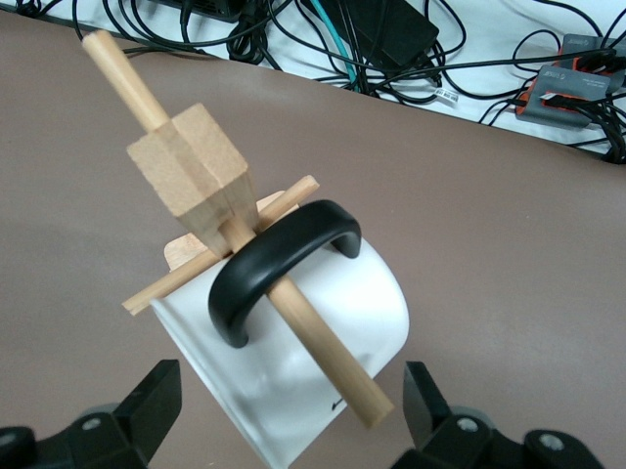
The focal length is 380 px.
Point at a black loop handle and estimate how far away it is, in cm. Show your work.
Location: (320, 222)
Opposite edges: (212, 321), (348, 213)
Apparent size = sqrt((348 - 212)**2 + (321 - 213)**2) = 174 px
True size ~ 5.7 cm
Distance from the camera = focal length * true size / apparent size = 380 * 5.7 / 174 = 12.4 cm
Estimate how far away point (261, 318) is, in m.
0.138
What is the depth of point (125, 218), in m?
0.437
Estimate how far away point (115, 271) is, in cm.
42.4
